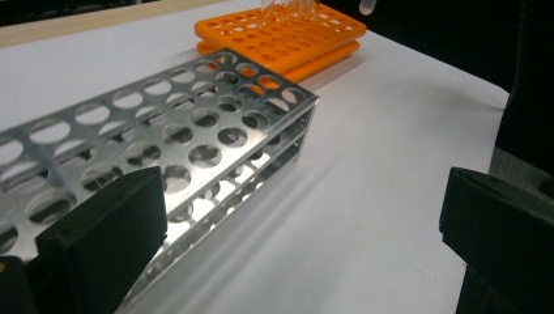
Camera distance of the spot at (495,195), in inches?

The depth is 2.7 in.

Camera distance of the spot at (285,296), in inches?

The depth is 7.5 in.

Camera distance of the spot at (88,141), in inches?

The depth is 6.1 in.

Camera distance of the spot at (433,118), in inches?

The depth is 14.9 in.

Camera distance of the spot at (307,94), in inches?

The depth is 8.9 in.

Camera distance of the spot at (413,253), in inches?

The depth is 9.2 in.

